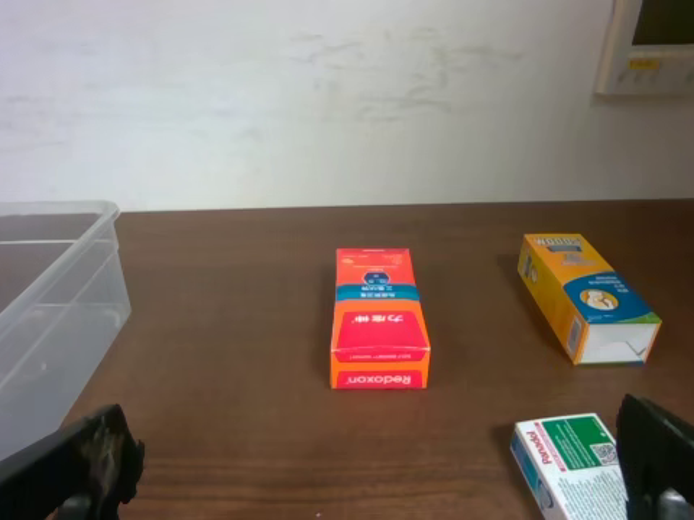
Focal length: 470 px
Q: Is it the orange box at (380,317) or the green-and-white box at (571,462) that's closer to the camera? Reply in plain English.
A: Comparing the orange box at (380,317) and the green-and-white box at (571,462), the smaller distance from the camera belongs to the green-and-white box.
Q: Which would the camera see as farther away: the yellow box at (587,298) or the wall panel? Reply in plain English.
A: For the yellow box at (587,298) versus the wall panel, the deeper object is the wall panel.
Q: Tell me the width of the yellow box at (587,298) in the real world. Reply in plain English.
A: In reality, the yellow box at (587,298) is 7.1 centimetres wide.
